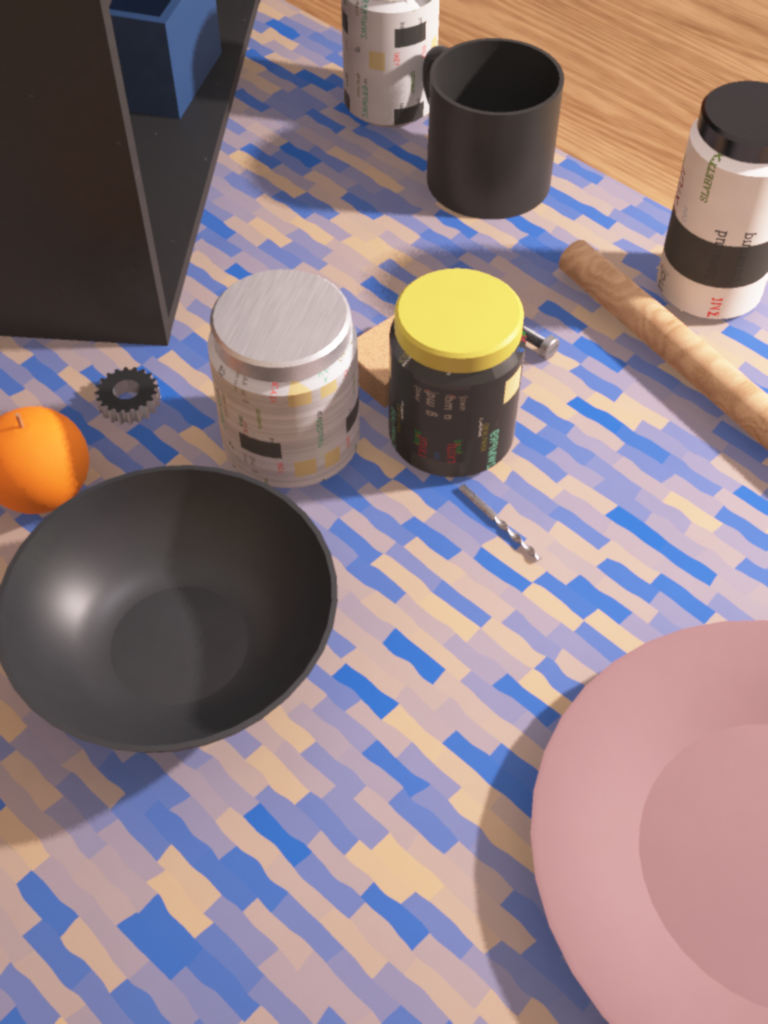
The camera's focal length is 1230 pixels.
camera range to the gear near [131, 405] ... 29.2 inches
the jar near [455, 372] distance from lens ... 25.6 inches
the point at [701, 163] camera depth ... 28.3 inches
